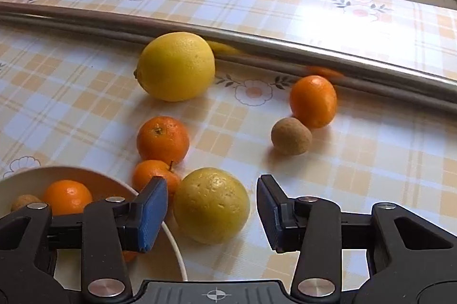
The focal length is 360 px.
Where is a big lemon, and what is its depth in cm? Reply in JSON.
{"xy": [176, 64], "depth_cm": 27.1}
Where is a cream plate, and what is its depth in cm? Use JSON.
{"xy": [163, 262], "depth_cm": 19.3}
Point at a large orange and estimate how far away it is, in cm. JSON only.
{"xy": [65, 195], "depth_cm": 21.2}
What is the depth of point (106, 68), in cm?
34.6
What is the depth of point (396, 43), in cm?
32.1
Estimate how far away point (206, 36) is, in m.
0.319
